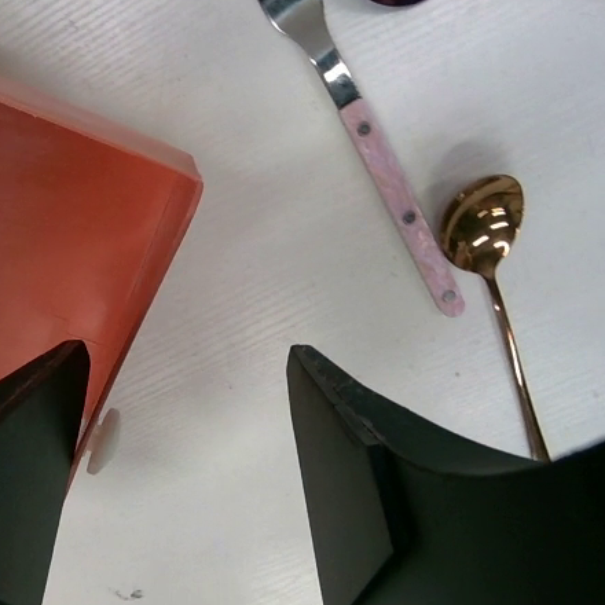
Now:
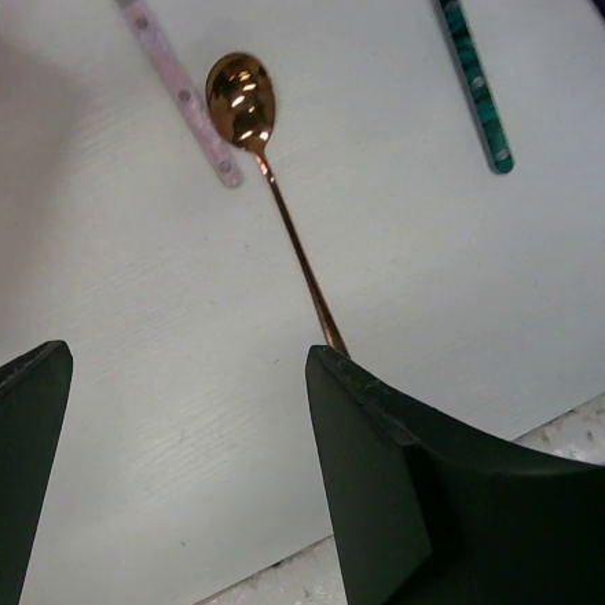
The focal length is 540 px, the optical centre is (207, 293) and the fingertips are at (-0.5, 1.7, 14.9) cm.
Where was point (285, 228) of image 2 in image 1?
[506, 355]
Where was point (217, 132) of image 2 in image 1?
[444, 258]
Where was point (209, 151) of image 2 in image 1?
[431, 280]
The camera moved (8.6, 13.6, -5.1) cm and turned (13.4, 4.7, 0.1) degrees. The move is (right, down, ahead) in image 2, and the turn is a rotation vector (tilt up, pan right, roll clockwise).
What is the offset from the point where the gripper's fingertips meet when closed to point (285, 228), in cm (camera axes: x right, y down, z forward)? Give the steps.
In image 1: (506, 355)
Lens distortion: small
With the camera's turn undone = (506, 355) rotated by (-13.4, -4.7, -0.1) degrees = (465, 483)
Parallax in y = 483 - 228 = 255 px
Pixels from centre = 483 - 293 = 190 px
Depth = (focal length * move down - pixels from centre * move ahead) / parallax = (540 * 13.6 - 190 * (-5.1)) / 255 = (7344 - (-969)) / 255 = 8313 / 255 = 32.6 cm
Right of the camera = (x - centre x) * depth / focal length = (285 - 207) * 32.6 / 540 = 4.7 cm
Down from the camera = (y - centre y) * depth / focal length = (228 - 293) * 32.6 / 540 = -3.9 cm
Offset = (right, down, depth) - fingertips = (4.7, -3.9, 32.6) - (-0.5, 1.7, 14.9) = (5.2, -5.6, 17.7) cm
Is that point where the fingertips would close? no
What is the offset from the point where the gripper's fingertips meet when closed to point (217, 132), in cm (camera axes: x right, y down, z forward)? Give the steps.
In image 1: (444, 258)
Lens distortion: small
With the camera's turn undone = (444, 258) rotated by (-13.4, -4.7, -0.1) degrees = (395, 384)
Parallax in y = 384 - 132 = 252 px
Pixels from centre = 384 - 293 = 91 px
Depth = (focal length * move down - pixels from centre * move ahead) / parallax = (540 * 13.6 - 91 * (-5.1)) / 252 = (7344 - (-464.1)) / 252 = 7808.1 / 252 = 31.0 cm
Right of the camera = (x - centre x) * depth / focal length = (217 - 207) * 31.0 / 540 = 0.6 cm
Down from the camera = (y - centre y) * depth / focal length = (132 - 293) * 31.0 / 540 = -9.2 cm
Offset = (right, down, depth) - fingertips = (0.6, -9.2, 31.0) - (-0.5, 1.7, 14.9) = (1.1, -10.9, 16.1) cm
Is that point where the fingertips would close? no
